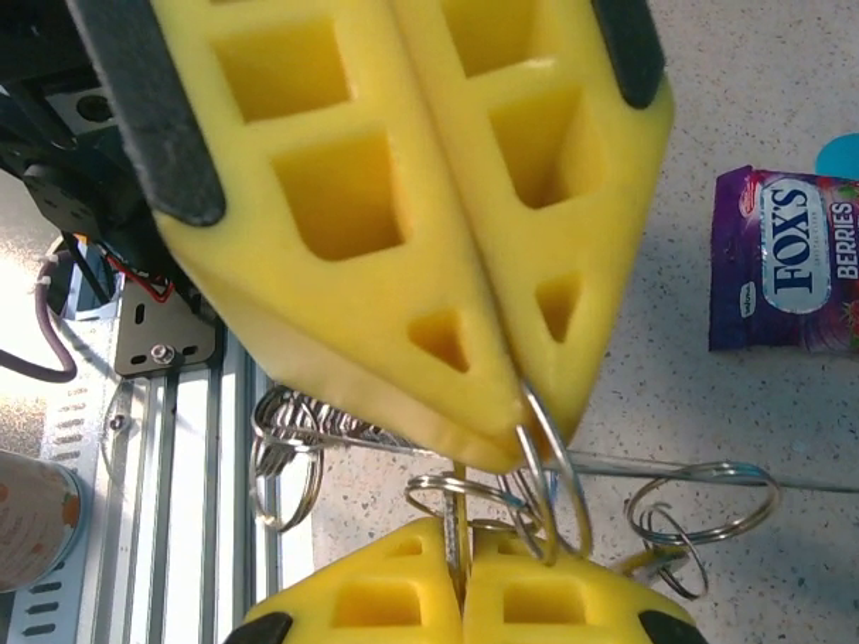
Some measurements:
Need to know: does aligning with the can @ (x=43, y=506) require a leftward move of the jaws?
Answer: Yes.
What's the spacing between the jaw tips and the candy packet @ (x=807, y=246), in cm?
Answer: 32.9
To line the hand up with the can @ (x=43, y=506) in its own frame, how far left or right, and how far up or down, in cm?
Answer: left 22.5 / down 13.7
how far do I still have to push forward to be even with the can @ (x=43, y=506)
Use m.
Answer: 0.158
